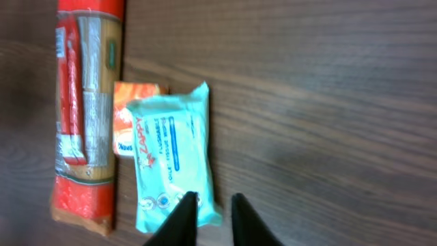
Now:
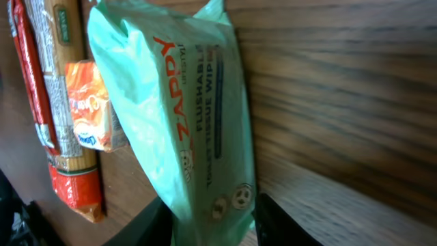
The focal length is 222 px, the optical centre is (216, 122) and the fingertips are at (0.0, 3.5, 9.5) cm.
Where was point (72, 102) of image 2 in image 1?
[119, 114]
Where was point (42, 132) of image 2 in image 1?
[74, 142]
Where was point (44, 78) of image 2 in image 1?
[84, 93]
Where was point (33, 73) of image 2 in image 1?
[75, 88]
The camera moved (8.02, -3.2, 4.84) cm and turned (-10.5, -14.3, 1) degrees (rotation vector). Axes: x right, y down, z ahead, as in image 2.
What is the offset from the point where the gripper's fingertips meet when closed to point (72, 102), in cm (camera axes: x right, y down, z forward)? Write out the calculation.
Match in image 1: (119, 114)
Lens distortion: small
Without the rotation = (119, 114) rotated by (10.5, 14.3, -1) degrees = (178, 76)
Disparity in x = 178 - 72 = 106 px
Pixels from centre = 178 - 216 = -38 px
Depth = (focal length * move right - pixels from centre * move ahead) / disparity = (222 * 8.02 - (-38) * 4.84) / 106 = (1780.44 - (-183.92)) / 106 = 1964.36 / 106 = 18.5 cm
Right of the camera ≈ -12.2 cm
Down from the camera ≈ -1.7 cm
Offset = (right, down, depth) - fingertips = (-12.2, -1.7, 18.5) - (0.0, 3.5, 9.5) = (-12.2, -5.2, 9.0) cm
Between the fingers? no
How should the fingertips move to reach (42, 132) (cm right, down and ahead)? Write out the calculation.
Match in image 1: (74, 142)
Lens distortion: small
Without the rotation = (74, 142) rotated by (10.5, 14.3, -1) degrees = (143, 103)
Disparity in x = 143 - 42 = 101 px
Pixels from centre = 143 - 216 = -73 px
Depth = (focal length * move right - pixels from centre * move ahead) / disparity = (222 * 8.02 - (-73) * 4.84) / 101 = (1780.44 - (-353.32)) / 101 = 2133.76 / 101 = 21.1 cm
Right of the camera ≈ -16.7 cm
Down from the camera ≈ 1.0 cm
Offset = (right, down, depth) - fingertips = (-16.7, 1.0, 21.1) - (0.0, 3.5, 9.5) = (-16.7, -2.5, 11.6) cm
Between the fingers? no
